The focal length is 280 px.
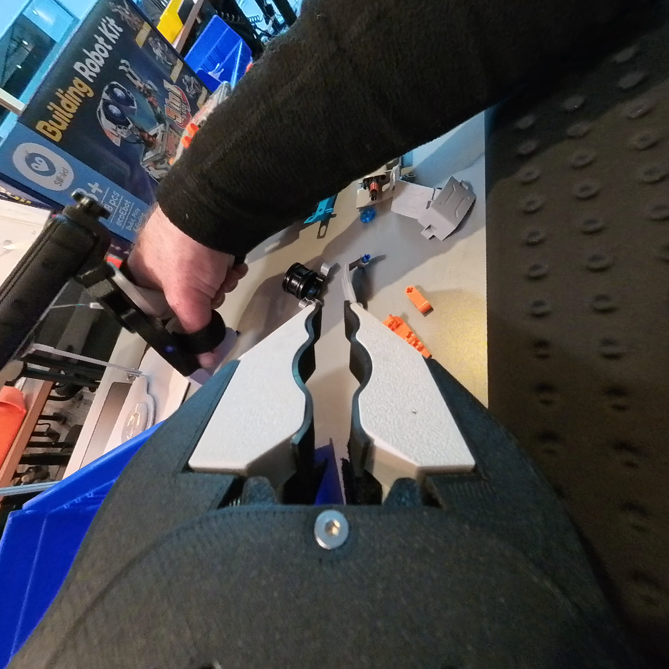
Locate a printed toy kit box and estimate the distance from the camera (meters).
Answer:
(108, 108), 0.348 meters

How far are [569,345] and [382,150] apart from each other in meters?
0.15

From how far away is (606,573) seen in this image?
0.10 meters

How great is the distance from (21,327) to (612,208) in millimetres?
341

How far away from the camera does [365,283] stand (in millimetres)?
242

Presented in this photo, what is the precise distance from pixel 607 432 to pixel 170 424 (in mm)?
161

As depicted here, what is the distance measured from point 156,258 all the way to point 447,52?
0.694 ft

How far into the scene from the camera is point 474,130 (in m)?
0.23

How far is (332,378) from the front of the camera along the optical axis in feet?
0.75

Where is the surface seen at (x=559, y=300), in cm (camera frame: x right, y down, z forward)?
(11.2, -1.7, 14.0)

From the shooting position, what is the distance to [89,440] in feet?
1.60

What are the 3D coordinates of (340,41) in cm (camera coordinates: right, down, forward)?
(0.3, -14.5, 13.9)

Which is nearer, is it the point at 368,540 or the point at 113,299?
the point at 368,540

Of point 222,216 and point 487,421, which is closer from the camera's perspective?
point 487,421

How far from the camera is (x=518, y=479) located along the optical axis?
2.38 inches

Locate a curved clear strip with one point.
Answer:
(347, 282)

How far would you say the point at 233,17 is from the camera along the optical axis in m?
2.22

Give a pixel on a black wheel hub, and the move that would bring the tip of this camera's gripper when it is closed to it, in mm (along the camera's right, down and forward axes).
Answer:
(302, 282), offset (-29, -31, 99)

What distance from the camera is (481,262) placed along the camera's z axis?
18.9cm

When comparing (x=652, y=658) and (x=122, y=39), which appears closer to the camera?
(x=652, y=658)

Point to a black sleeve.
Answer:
[325, 127]
